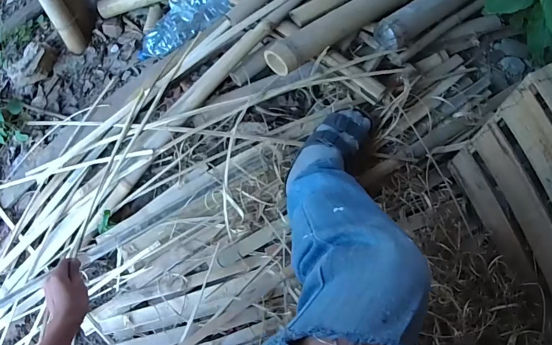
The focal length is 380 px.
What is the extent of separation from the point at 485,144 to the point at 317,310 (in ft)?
1.698

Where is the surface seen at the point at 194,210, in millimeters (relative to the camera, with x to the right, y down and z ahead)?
(-178, 82, 805)

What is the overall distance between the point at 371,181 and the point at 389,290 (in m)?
0.533

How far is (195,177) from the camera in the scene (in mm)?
834

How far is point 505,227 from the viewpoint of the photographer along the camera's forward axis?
2.239ft

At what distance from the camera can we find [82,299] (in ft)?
1.725

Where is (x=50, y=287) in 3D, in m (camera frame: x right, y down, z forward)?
(-0.363, 0.179, 0.505)

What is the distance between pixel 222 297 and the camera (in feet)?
2.323

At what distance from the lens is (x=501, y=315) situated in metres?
0.607

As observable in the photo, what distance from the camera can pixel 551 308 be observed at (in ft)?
1.886

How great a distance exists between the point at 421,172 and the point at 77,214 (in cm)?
83.5

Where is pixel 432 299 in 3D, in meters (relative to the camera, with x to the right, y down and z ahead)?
(0.296, 0.226, 0.626)

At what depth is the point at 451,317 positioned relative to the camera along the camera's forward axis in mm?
611

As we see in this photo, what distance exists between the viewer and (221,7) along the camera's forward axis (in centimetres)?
99.7

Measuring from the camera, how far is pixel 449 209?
747mm

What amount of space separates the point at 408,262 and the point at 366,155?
50.6 cm

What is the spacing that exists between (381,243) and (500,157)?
42.9cm
